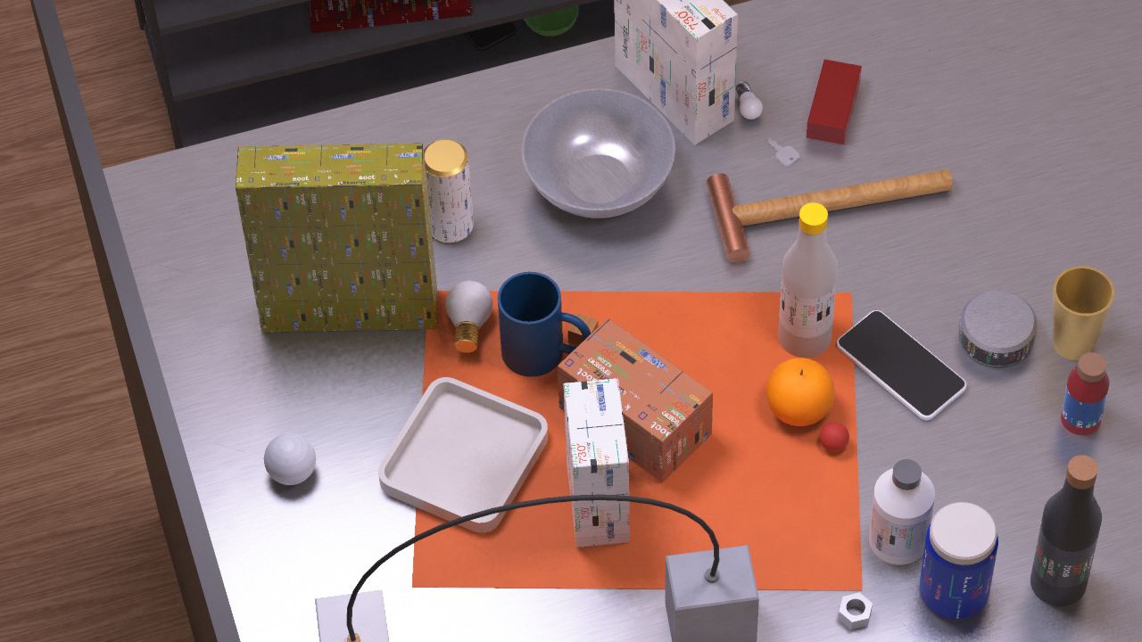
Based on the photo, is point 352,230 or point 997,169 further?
point 997,169

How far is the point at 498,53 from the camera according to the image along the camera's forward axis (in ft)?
15.734

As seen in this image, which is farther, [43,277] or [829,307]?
[43,277]

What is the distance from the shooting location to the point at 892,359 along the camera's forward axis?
3.517 meters

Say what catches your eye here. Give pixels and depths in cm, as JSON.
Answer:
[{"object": "block", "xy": [833, 102], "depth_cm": 369.7}, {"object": "key", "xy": [785, 153], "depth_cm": 369.1}]

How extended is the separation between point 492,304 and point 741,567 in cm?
47.3

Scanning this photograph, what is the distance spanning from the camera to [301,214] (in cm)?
338.1

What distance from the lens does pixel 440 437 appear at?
347.8 centimetres

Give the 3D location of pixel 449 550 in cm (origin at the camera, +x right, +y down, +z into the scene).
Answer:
(-13.1, 24.7, 340.0)

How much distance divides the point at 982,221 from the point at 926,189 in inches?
2.93

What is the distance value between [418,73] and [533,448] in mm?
1440

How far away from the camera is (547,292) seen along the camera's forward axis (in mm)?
3495

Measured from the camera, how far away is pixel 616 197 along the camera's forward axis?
3.659 metres

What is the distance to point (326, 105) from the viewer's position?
4745 millimetres

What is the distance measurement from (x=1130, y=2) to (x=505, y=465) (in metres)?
0.992

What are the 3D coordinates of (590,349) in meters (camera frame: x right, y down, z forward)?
(0.021, 0.031, 3.442)

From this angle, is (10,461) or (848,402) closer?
(848,402)

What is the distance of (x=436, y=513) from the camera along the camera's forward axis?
134.64 inches
